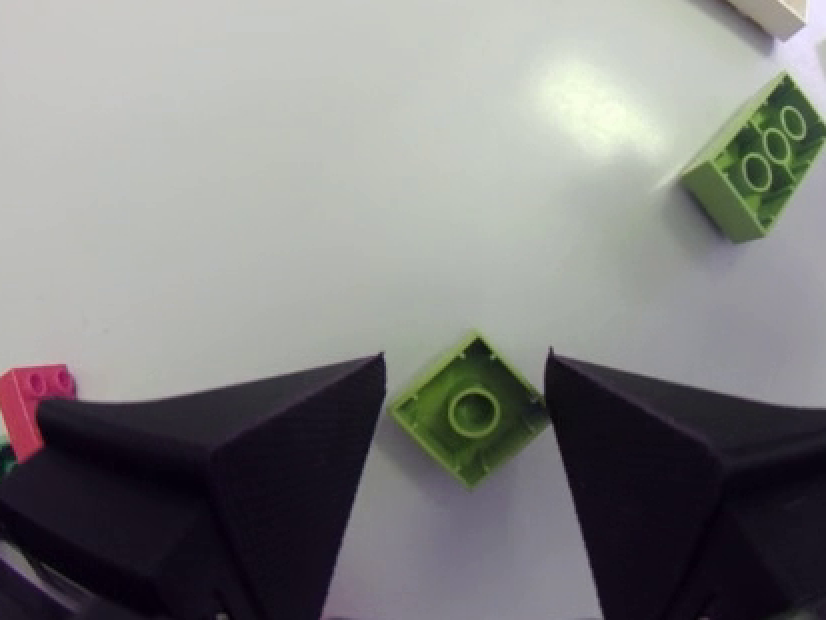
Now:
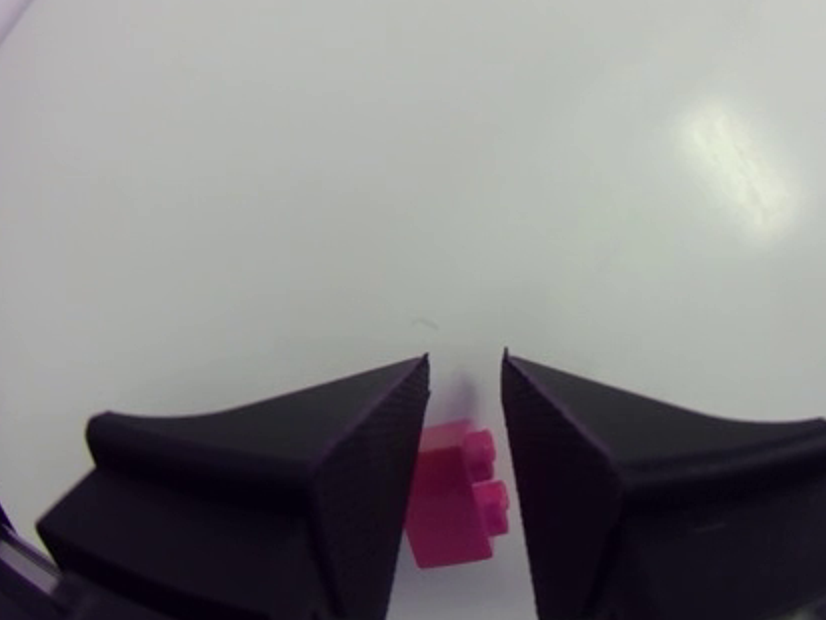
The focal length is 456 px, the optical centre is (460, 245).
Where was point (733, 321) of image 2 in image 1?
[209, 264]
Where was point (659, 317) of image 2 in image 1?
[150, 269]
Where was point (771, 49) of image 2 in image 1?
out of view
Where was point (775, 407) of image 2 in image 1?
[271, 347]
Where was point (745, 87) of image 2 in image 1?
[244, 41]
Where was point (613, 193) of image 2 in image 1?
[121, 176]
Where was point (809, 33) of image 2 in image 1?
out of view
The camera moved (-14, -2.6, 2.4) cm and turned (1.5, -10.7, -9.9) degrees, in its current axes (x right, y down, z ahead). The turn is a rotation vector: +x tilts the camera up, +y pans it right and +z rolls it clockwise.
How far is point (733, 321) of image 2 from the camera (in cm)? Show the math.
Match in image 1: (209, 264)
Lens distortion: too large to triangulate
Depth by eye: about 12.1 cm
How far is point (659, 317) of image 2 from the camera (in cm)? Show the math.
Match in image 1: (150, 269)
Lens distortion: too large to triangulate
Depth by eye: about 12.4 cm
